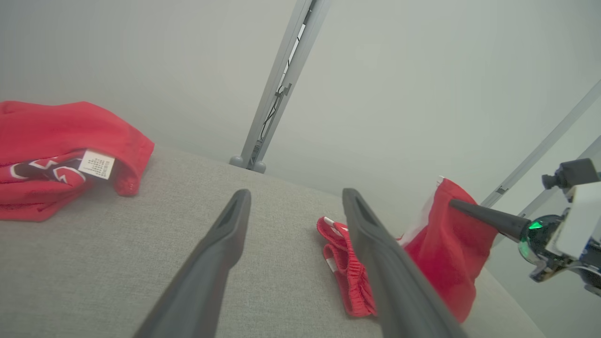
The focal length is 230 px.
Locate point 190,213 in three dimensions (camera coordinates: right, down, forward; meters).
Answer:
(-0.130, 0.061, 0.281)

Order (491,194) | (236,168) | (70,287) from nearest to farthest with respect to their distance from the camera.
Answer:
(70,287) < (236,168) < (491,194)

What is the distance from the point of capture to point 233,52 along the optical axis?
22.63 inches

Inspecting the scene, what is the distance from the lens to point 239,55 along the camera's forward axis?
580 millimetres

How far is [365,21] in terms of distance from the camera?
1.943 ft

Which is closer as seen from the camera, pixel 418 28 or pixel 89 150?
pixel 89 150

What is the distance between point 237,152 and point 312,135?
23.9 cm

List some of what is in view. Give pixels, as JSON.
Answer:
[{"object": "garment", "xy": [451, 253]}]

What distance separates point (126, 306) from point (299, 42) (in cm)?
60.8

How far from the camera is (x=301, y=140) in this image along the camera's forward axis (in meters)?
0.73

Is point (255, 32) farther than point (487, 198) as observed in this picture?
No

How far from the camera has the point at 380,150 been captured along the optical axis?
31.23 inches

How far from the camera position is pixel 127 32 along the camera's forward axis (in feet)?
1.69

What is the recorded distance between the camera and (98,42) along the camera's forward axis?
0.52 m

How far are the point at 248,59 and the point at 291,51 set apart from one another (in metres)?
0.11

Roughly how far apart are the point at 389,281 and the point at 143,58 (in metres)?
0.69

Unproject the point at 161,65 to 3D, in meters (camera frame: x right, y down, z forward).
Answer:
(-0.333, -0.238, 0.563)

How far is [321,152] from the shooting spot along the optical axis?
2.515 ft
